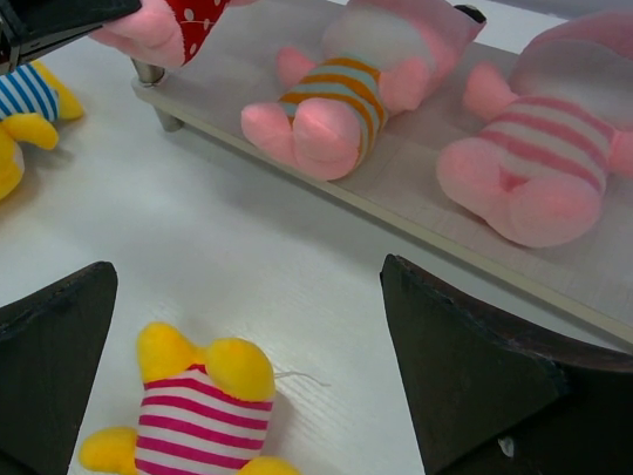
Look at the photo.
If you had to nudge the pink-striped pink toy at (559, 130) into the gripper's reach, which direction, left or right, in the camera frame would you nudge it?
left
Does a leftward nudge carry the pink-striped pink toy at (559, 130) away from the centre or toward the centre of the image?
toward the centre
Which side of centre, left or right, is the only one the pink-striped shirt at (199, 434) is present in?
left
